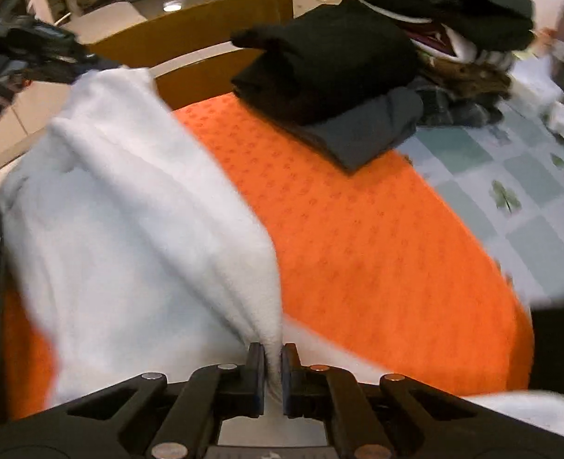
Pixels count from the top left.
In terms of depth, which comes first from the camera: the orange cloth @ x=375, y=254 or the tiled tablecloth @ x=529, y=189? orange cloth
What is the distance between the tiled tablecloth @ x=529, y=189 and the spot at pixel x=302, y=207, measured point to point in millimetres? 341
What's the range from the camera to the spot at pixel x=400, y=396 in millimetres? 77
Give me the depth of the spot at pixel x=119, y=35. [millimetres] 497
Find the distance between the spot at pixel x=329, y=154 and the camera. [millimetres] 431
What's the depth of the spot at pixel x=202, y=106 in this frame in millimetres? 510
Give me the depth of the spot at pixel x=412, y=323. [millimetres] 299
